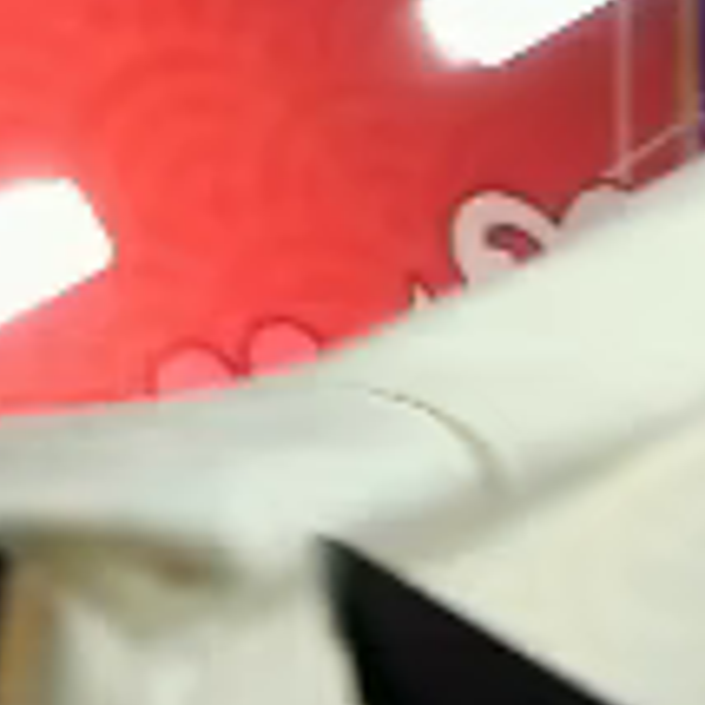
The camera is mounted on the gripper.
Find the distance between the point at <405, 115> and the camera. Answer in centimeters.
About 54.1 centimeters.
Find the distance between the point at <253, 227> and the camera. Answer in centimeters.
About 49.7 centimeters.
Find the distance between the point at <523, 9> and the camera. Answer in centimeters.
About 58.3 centimeters.
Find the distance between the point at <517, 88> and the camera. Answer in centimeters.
About 57.1 centimeters.
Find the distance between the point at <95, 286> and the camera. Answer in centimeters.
About 46.0 centimeters.
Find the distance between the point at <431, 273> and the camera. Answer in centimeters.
About 53.1 centimeters.
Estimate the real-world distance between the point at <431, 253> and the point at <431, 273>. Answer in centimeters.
About 0.7 centimeters.
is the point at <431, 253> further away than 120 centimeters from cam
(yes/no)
No.
